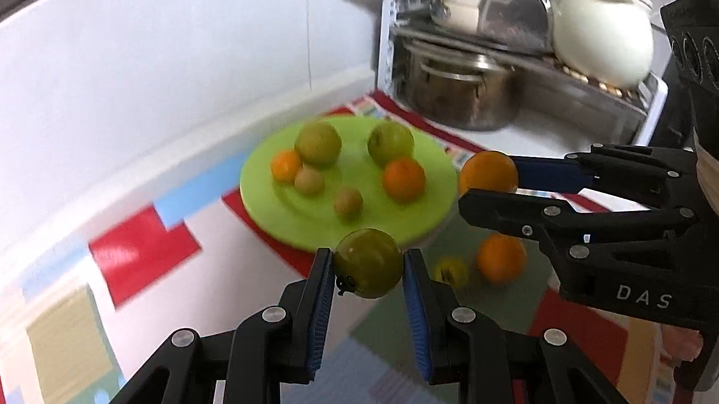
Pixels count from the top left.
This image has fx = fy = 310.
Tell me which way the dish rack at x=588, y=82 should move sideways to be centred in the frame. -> left
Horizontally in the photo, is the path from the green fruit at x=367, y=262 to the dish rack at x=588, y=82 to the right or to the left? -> right
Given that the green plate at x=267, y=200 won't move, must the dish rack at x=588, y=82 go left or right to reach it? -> left
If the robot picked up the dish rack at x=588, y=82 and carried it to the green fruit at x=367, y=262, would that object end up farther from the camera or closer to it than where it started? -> closer
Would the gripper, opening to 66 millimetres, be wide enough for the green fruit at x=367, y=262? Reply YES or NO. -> YES.
